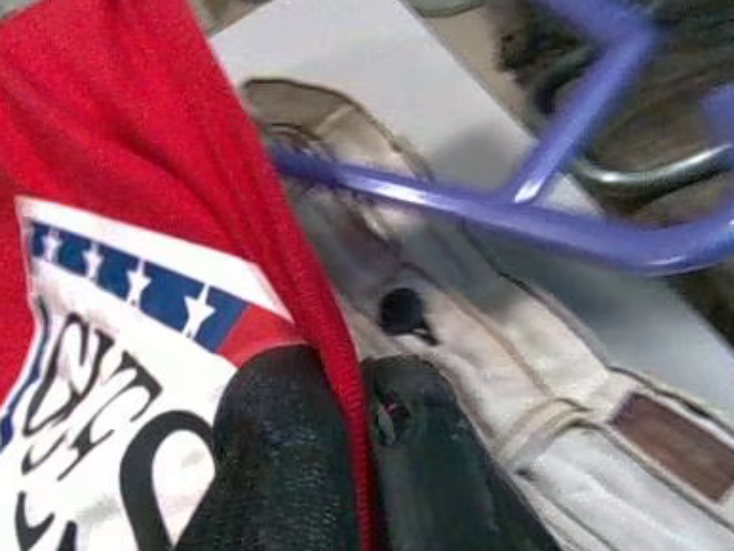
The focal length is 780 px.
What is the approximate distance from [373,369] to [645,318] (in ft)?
0.664

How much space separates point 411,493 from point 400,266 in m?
0.231

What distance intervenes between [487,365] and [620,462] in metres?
0.050

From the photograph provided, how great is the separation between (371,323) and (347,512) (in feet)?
0.718

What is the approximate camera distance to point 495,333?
26.0 cm

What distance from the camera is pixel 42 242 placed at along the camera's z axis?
17.2cm

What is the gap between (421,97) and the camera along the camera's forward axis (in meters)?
0.404

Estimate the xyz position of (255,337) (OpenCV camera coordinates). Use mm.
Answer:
(-16, 9, 111)

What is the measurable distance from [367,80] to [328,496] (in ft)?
1.295

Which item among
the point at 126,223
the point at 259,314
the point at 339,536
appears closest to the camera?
the point at 339,536

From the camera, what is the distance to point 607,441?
0.226 metres

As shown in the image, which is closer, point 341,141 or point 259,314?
point 259,314

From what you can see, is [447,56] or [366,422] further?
[447,56]

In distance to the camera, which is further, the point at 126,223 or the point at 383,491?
the point at 126,223

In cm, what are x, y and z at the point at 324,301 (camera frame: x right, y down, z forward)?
(-0.6, 0.3, 9.7)

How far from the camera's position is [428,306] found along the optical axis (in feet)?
0.905

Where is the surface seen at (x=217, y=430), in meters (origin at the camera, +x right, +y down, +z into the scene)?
(-0.015, 0.016, 0.075)

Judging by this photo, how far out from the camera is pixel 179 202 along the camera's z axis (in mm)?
132

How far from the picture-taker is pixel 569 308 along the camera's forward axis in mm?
280

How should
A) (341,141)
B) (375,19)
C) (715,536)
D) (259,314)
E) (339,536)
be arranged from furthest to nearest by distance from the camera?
(375,19), (341,141), (715,536), (259,314), (339,536)

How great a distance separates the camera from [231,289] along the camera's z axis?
4.62 inches

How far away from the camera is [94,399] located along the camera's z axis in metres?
0.136

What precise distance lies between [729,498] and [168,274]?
159 mm
